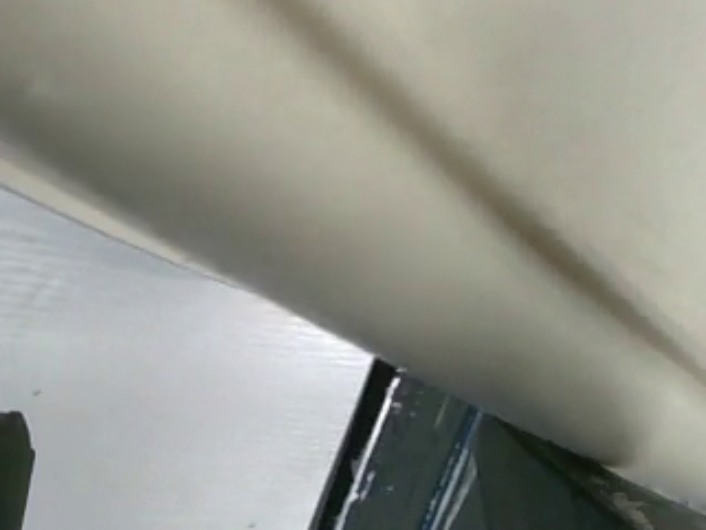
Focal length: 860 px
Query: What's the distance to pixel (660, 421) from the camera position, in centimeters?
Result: 11 centimeters.
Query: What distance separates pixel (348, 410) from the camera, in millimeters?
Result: 356 millimeters.
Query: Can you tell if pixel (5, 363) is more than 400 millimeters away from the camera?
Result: No.
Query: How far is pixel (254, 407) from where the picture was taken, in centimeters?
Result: 32 centimeters.
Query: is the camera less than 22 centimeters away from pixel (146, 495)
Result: No.
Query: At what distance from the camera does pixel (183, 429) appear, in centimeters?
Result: 30 centimeters.
